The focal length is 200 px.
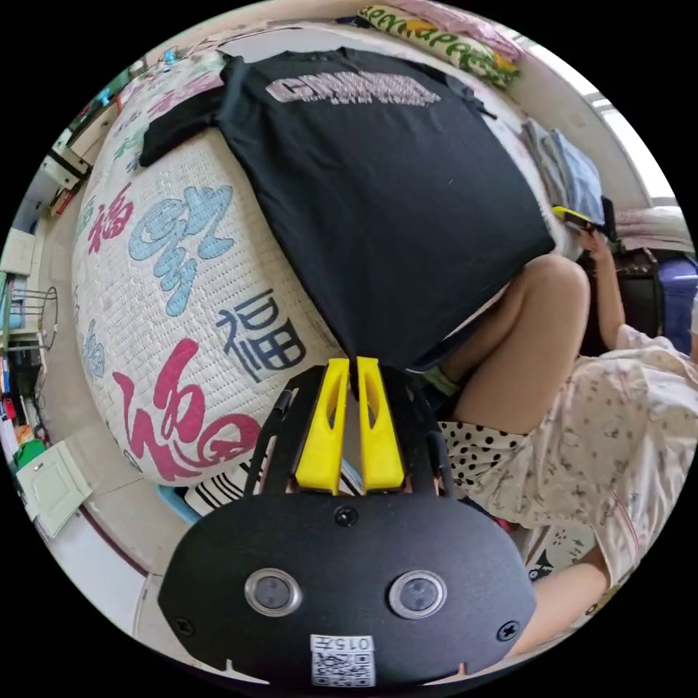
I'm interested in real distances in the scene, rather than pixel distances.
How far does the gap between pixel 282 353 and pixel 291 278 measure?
3.38 inches

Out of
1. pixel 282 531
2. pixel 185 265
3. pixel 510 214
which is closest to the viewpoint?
pixel 282 531

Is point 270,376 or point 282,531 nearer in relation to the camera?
point 282,531

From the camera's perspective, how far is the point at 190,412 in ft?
0.629

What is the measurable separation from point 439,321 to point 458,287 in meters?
0.058

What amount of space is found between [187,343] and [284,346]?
0.120 m

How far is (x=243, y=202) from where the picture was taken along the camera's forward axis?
19.3 centimetres

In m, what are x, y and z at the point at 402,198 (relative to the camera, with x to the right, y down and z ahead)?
(0.065, -0.211, 0.221)

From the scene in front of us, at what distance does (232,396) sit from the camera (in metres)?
0.211

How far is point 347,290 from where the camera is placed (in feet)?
0.733

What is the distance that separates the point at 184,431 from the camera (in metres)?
0.190

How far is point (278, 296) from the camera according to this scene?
214mm

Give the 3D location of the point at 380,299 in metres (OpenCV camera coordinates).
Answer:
(0.031, -0.066, 0.232)

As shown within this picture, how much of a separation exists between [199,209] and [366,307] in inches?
10.41

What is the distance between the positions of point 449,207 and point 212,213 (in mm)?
332

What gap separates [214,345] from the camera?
0.202 meters

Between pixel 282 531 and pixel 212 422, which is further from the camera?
pixel 212 422

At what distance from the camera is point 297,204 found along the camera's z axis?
0.655ft

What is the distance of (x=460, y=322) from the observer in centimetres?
27.6

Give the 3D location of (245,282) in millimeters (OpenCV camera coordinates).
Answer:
(-124, -84, 205)

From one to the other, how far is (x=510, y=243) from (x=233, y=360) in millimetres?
476

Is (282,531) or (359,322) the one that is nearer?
(282,531)

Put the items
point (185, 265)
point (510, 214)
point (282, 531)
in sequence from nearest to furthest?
point (282, 531) → point (185, 265) → point (510, 214)
